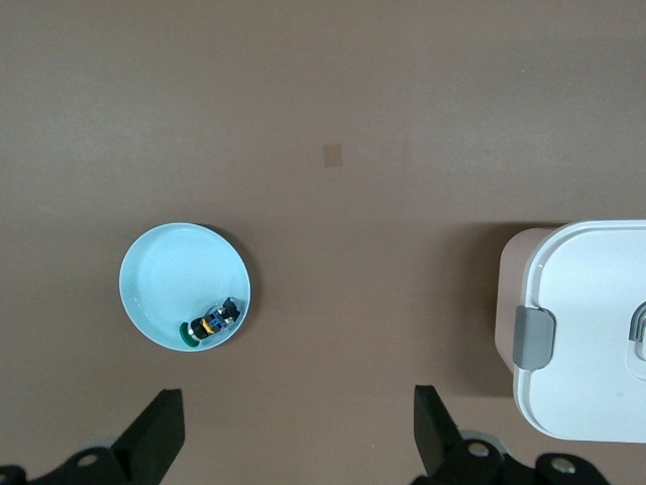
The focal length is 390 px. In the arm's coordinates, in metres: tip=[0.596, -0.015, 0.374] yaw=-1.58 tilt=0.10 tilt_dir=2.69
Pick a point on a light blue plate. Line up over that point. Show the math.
Light blue plate: at (180, 270)
Going straight down, the gripper lands at: (331, 241)
Error right in the image ≈ -0.216 m
Error up in the image ≈ -0.038 m
Image right, in the arm's axes = (cos(yaw), sin(yaw)) = (cos(-1.58), sin(-1.58)) = (-0.009, -1.000)
Image up, in the arm's axes = (-sin(yaw), cos(yaw)) = (1.000, -0.009)
Move = error right × image right + error up × image up = -0.216 × (-0.009, -1.000) + (-0.038) × (1.000, -0.009) = (-0.036, 0.216) m
Goal = tip + move = (0.596, -0.015) + (-0.036, 0.216) = (0.560, 0.201) m
Distance to move = √((-0.036)² + 0.216²) = 0.219 m
Lined up already (within 0.02 m)? 0.219 ≥ 0.02, so no
